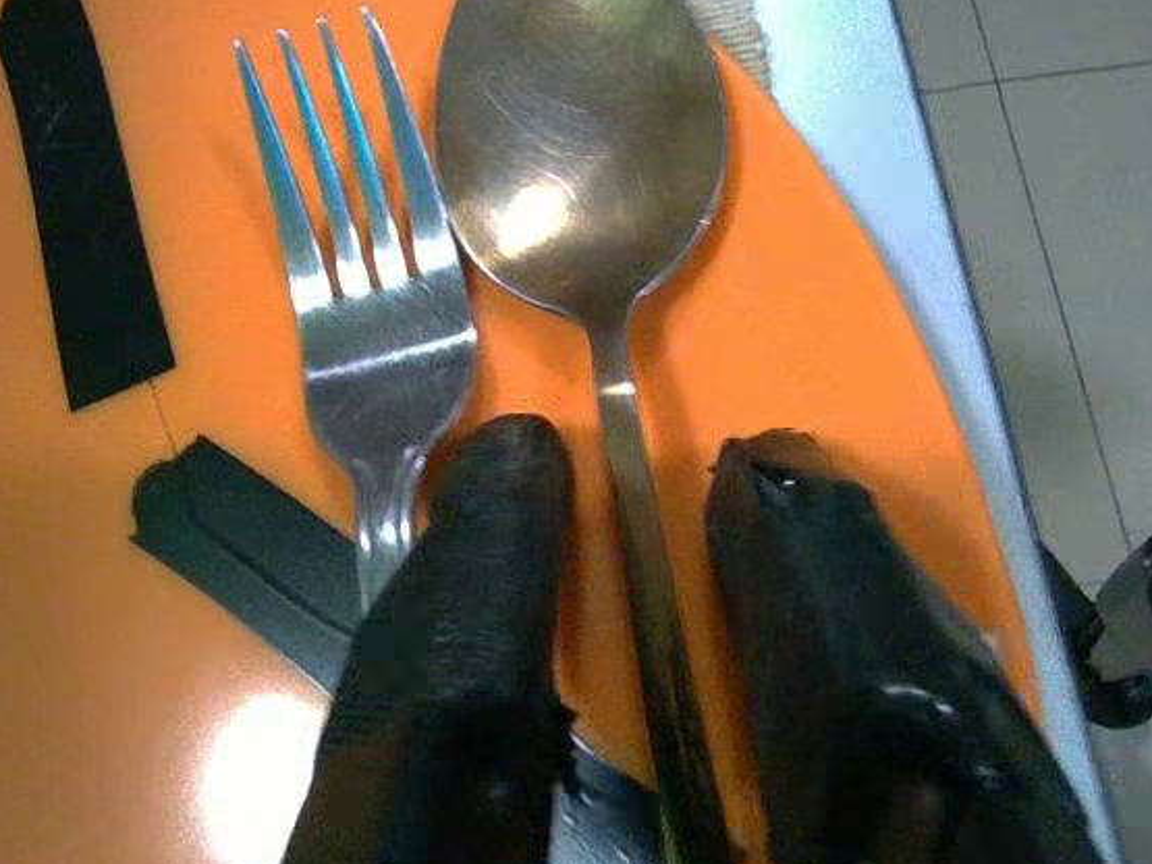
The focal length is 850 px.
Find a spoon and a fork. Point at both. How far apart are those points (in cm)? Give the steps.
Spoon: at (582, 119), depth ≈ 11.2 cm
Fork: at (387, 333), depth ≈ 11.2 cm
Gap in the image plane ≈ 3.8 cm
Depth gap = 11.2 - 11.2 = 0.0 cm
Total distance = √(gap in the image plane² + depth gap²) = √(3.8² + 0.0²) = 3.8 cm
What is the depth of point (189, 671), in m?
0.109
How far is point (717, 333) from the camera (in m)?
0.110
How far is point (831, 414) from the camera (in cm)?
10.6
